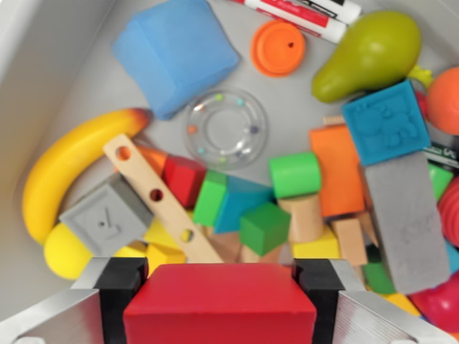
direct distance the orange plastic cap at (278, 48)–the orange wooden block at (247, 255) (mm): 211
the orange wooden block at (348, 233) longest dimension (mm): 45
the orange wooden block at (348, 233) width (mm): 23
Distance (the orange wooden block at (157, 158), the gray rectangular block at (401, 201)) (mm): 227
